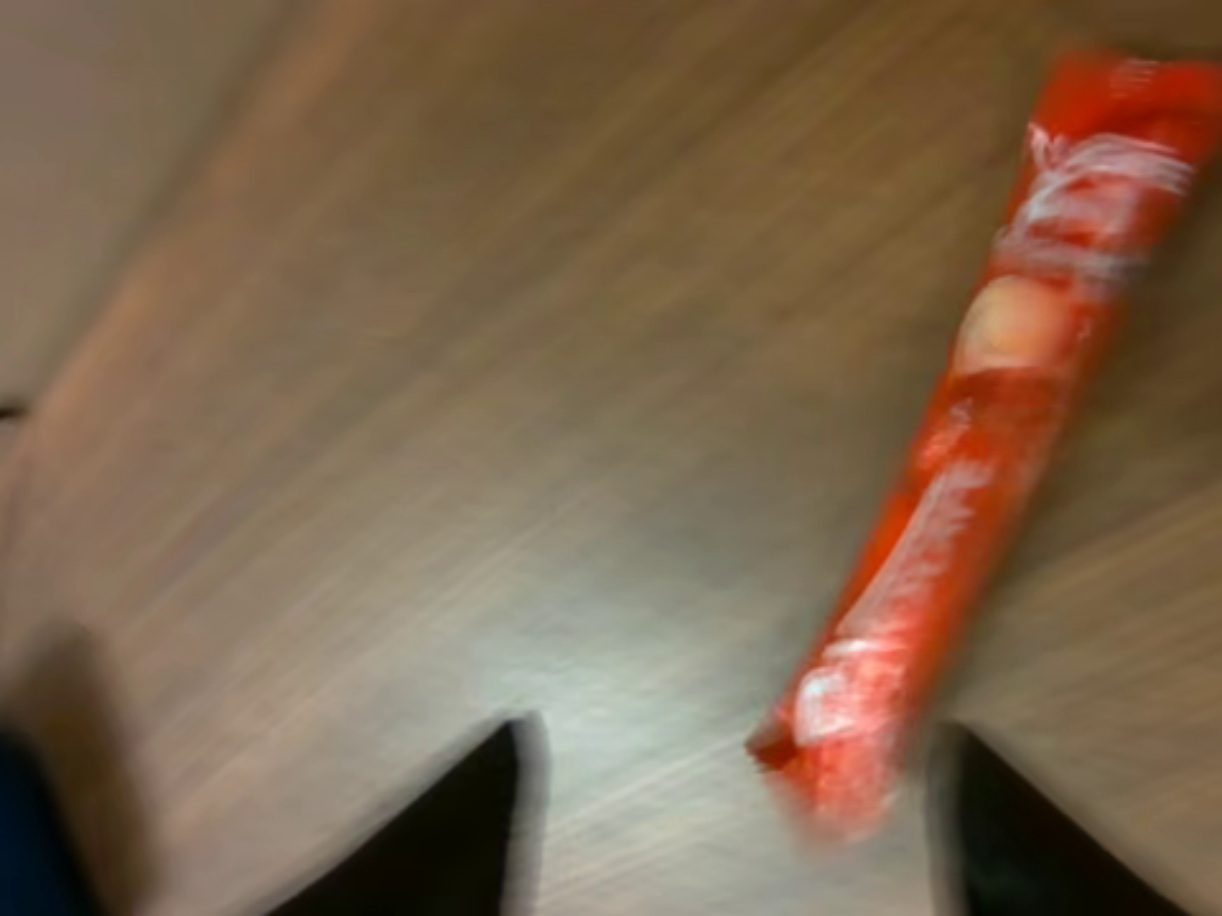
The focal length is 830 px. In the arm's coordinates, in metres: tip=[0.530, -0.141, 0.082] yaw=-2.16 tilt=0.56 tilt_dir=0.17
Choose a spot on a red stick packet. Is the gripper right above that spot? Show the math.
Red stick packet: at (999, 405)
Spot straight below the gripper: (885, 624)
Gap right in the picture ≈ 0.021 m
Gap up in the picture ≈ 0.043 m
Picture right, in the arm's axes = (cos(yaw), sin(yaw)) = (cos(-2.16), sin(-2.16)) = (-0.556, -0.831)
Picture up, in the arm's axes = (-sin(yaw), cos(yaw)) = (0.831, -0.556)
Move = gap right × picture right + gap up × picture up = 0.021 × (-0.556, -0.831) + 0.043 × (0.831, -0.556) = (0.024, -0.041) m
Goal = tip + move = (0.530, -0.141) + (0.024, -0.041) = (0.554, -0.182) m
Distance to move = √(0.024² + (-0.041)²) = 0.048 m
Lined up (within 0.02 m)? 0.048 ≥ 0.02, so no
